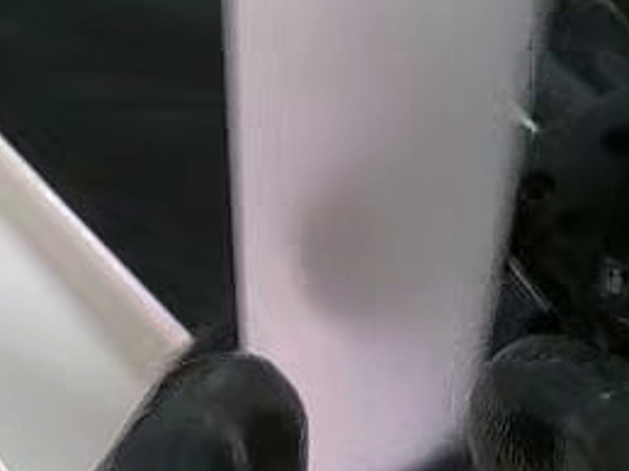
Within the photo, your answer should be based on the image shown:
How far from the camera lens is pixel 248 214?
0.126 m

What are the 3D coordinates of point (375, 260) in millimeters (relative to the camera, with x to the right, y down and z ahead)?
(7, 3, 120)

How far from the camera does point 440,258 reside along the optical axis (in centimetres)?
12.1

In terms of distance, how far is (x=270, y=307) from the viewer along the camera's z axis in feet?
0.421

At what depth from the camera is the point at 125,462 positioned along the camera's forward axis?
71mm

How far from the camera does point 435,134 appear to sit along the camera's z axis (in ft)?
0.368

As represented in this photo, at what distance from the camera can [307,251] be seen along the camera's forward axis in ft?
0.399

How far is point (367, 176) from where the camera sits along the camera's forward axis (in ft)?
0.376

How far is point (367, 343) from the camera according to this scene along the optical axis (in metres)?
0.125

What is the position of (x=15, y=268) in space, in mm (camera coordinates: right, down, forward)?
(-83, 9, 275)

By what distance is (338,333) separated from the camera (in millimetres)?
125

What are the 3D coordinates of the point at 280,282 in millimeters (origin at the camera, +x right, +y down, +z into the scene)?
(-4, 6, 126)
